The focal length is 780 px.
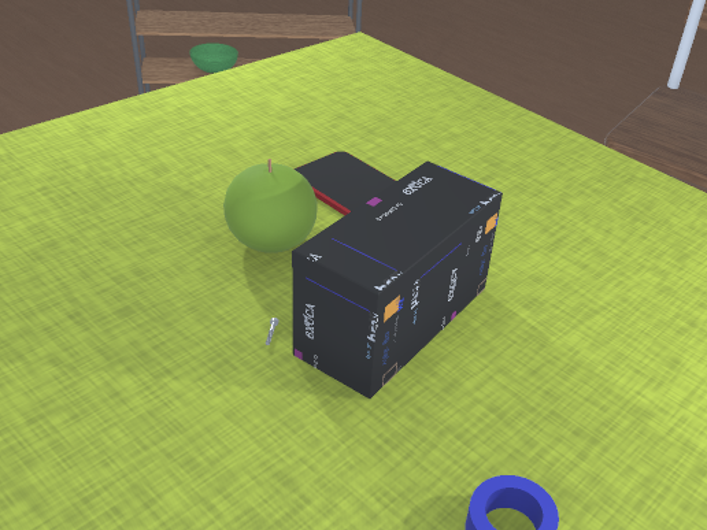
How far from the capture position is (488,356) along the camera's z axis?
21.40 inches

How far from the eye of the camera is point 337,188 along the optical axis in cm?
69.4

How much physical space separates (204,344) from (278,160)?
0.251 metres

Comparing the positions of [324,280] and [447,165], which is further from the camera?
[447,165]

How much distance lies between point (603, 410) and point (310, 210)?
261 millimetres

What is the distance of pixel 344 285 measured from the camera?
0.469 m

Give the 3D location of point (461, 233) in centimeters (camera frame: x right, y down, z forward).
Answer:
(7.1, -2.1, 51.7)

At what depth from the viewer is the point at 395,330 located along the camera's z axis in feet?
1.624

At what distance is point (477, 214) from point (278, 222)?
0.152 meters

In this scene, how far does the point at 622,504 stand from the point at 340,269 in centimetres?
21.8

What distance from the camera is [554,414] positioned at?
0.502 metres

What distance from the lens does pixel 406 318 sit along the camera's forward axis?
0.501 m

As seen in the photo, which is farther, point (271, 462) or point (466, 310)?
point (466, 310)

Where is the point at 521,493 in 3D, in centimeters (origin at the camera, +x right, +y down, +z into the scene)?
(9.4, 12.9, 43.3)

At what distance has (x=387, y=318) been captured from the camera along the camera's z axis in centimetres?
47.7

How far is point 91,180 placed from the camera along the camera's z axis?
70.0 cm

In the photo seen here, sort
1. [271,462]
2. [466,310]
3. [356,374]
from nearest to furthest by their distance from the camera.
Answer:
[271,462], [356,374], [466,310]

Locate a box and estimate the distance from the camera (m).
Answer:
[392, 275], 0.467 m
